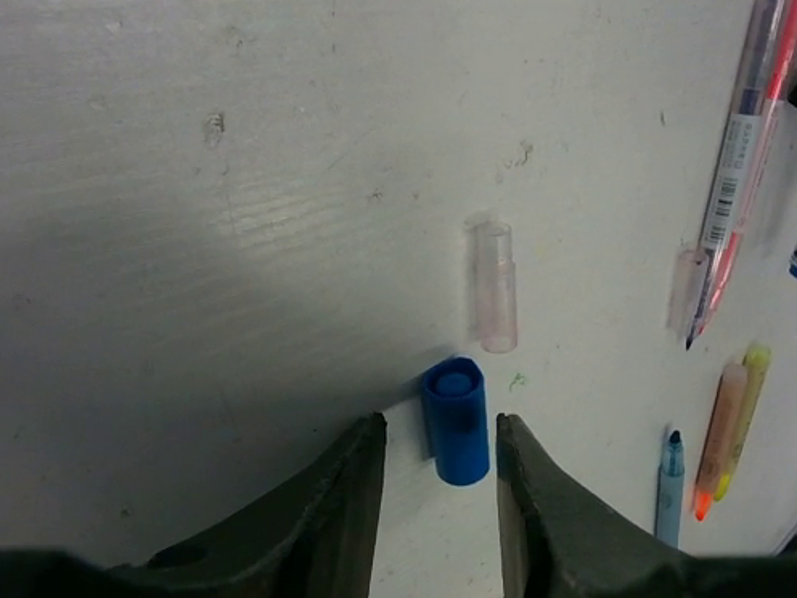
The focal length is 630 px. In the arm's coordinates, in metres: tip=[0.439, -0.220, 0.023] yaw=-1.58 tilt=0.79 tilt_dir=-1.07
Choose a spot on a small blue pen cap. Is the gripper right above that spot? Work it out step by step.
Small blue pen cap: at (458, 421)
Going straight down, the gripper lands at: (436, 413)
Offset right in the picture ≈ 0.004 m
Offset up in the picture ≈ -0.004 m
Picture right, in the arm's axes = (cos(yaw), sin(yaw)) = (cos(-1.58), sin(-1.58)) = (-0.009, -1.000)
Picture up, in the arm's axes = (-sin(yaw), cos(yaw)) = (1.000, -0.009)
Move = offset right × picture right + offset up × picture up = 0.004 × (-0.009, -1.000) + (-0.004) × (1.000, -0.009) = (-0.004, -0.004) m
Goal = tip + move = (0.439, -0.220) + (-0.004, -0.004) = (0.435, -0.224) m
Length of the move = √((-0.004)² + (-0.004)²) = 0.006 m
Lined up (within 0.02 m)? 0.006 < 0.02, so yes
